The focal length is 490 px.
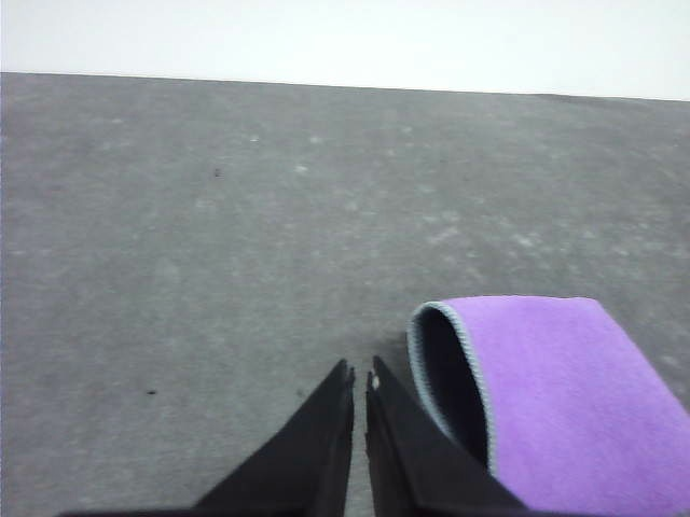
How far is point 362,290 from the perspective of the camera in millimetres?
330

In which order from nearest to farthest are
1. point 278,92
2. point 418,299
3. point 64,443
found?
point 64,443 → point 418,299 → point 278,92

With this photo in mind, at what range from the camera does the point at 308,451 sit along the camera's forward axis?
0.083 meters

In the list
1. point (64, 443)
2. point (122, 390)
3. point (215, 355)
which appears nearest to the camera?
point (64, 443)

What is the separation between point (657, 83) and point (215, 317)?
77.1 centimetres

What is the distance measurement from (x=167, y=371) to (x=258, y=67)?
515 millimetres

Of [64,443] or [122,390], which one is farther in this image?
[122,390]

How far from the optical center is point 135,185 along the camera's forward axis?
418 mm

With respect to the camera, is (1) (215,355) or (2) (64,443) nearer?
(2) (64,443)

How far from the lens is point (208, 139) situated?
0.510 metres

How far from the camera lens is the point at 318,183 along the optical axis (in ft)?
1.481

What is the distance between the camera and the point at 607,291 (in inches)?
13.87

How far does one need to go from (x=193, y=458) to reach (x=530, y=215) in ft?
1.102

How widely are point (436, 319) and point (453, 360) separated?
0.023m

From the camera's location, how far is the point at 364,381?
0.113 metres

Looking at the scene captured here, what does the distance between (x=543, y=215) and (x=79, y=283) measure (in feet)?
1.204

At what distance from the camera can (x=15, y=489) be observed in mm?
202

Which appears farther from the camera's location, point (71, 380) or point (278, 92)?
point (278, 92)

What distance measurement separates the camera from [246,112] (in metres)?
0.584

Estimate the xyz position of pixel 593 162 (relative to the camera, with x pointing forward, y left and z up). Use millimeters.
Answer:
(546, -260, 106)

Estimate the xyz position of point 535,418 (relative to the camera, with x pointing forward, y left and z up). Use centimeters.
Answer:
(21.2, -7.6, -6.9)

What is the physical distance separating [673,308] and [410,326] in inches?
8.34

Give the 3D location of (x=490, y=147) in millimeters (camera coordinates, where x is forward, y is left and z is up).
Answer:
(559, -149, 126)
